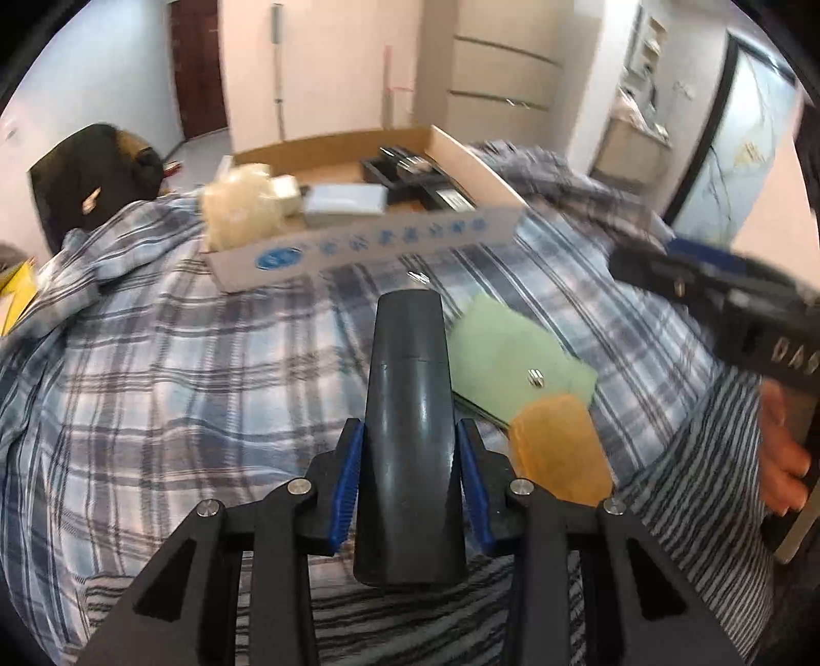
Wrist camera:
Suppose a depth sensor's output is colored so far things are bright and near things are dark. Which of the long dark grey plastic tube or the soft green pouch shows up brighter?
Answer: The soft green pouch
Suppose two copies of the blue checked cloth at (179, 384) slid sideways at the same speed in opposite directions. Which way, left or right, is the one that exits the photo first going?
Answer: Left
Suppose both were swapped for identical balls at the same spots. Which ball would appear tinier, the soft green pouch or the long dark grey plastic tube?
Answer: The soft green pouch
